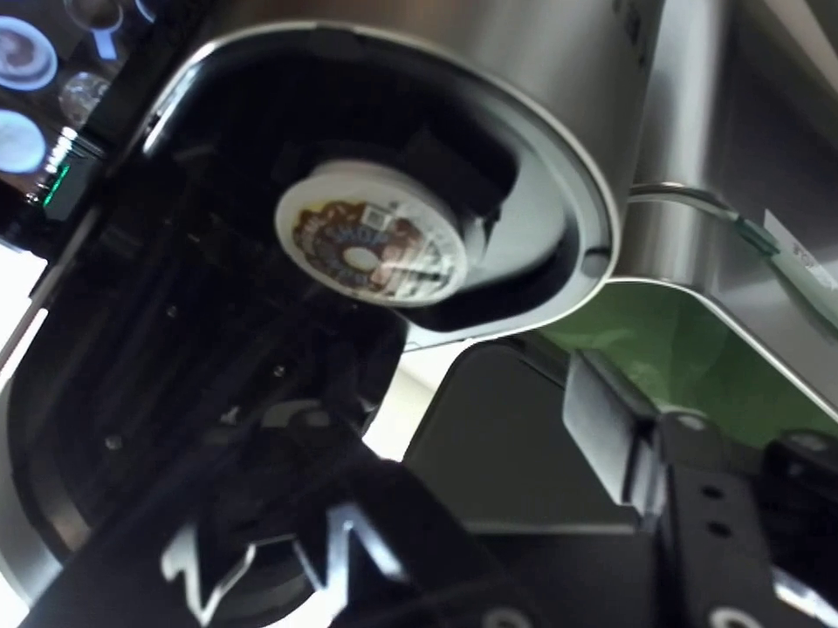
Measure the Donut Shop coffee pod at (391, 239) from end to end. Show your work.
True size: about 4.9 cm
Edges: (278, 202), (467, 265)
Apparent size = sqrt((467 - 278)^2 + (265 - 202)^2) = 199 px
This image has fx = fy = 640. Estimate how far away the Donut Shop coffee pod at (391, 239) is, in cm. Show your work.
Distance from the camera = focal length * true size / apparent size = 640 * 4.9 / 199 = 15.8 cm
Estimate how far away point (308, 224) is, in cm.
16.0
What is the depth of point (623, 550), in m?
0.092
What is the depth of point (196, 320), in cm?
19.8
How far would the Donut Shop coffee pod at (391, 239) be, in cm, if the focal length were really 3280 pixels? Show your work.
Distance from the camera = focal length * true size / apparent size = 3280 * 4.9 / 199 = 80.8 cm
